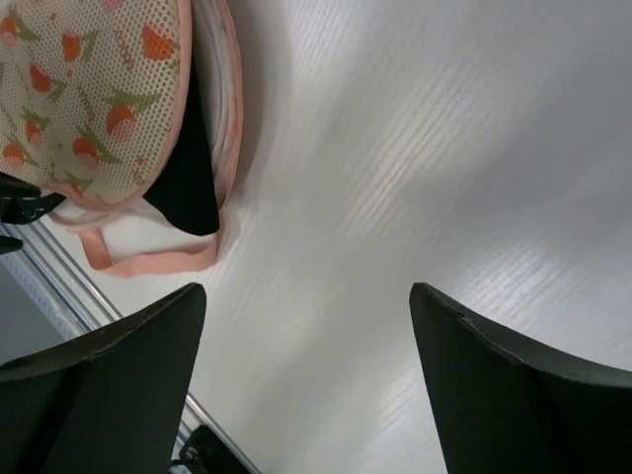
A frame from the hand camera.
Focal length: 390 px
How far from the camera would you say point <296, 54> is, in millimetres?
Close to 214 mm.
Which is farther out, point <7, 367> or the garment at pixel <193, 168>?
The garment at pixel <193, 168> lies farther out.
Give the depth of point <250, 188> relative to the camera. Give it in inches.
About 10.3 in.
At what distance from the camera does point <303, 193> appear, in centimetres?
I'd estimate 23.9 cm.
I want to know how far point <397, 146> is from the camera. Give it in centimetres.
About 20.0 cm.
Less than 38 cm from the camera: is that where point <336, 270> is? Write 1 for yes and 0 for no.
1
